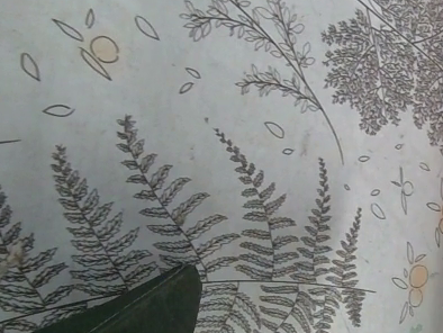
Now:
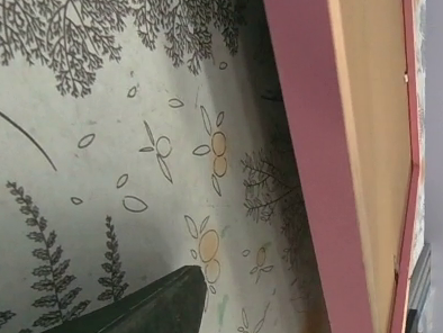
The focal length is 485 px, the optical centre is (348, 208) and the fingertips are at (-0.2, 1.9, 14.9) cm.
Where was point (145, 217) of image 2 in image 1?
[381, 224]
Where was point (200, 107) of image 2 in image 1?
[441, 178]
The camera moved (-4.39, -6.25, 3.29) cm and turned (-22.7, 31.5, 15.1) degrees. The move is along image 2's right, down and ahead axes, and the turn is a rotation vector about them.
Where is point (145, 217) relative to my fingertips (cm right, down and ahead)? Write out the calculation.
In image 1: (381, 224)
Lens distortion: small
Without the rotation = (381, 224) rotated by (22.7, -31.5, -15.1) degrees = (59, 39)
Disparity in y = 39 - 217 = -178 px
Pixels from centre = 39 - 208 = -169 px
Depth = (focal length × move down - pixels from centre × move ahead) / disparity = (485 × (-6.25) - (-169) × 3.29) / (-178) = (-3031.25 - (-556.01)) / (-178) = -2475.24 / (-178) = 13.9 cm
Right of the camera = (x - centre x) × depth / focal length = (145 - 348) × 13.9 / 485 = -5.8 cm
Down from the camera = (y - centre y) × depth / focal length = (217 - 208) × 13.9 / 485 = 0.3 cm
From the fingertips = (right, down, depth) - fingertips = (-5.8, 0.3, 13.9) - (-0.2, 1.9, 14.9) = (-5.6, -1.6, -1.0) cm
Between the fingers? no
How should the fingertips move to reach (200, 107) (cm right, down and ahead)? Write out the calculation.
In image 1: (441, 178)
Lens distortion: small
Without the rotation = (441, 178) rotated by (22.7, -31.5, -15.1) degrees = (115, -31)
Disparity in y = -31 - 107 = -138 px
Pixels from centre = -31 - 208 = -239 px
Depth = (focal length × move down - pixels from centre × move ahead) / disparity = (485 × (-6.25) - (-239) × 3.29) / (-138) = (-3031.25 - (-786.31)) / (-138) = -2244.94 / (-138) = 16.3 cm
Right of the camera = (x - centre x) × depth / focal length = (200 - 348) × 16.3 / 485 = -5.0 cm
Down from the camera = (y - centre y) × depth / focal length = (107 - 208) × 16.3 / 485 = -3.4 cm
From the fingertips = (right, down, depth) - fingertips = (-5.0, -3.4, 16.3) - (-0.2, 1.9, 14.9) = (-4.8, -5.3, 1.4) cm
Between the fingers? no
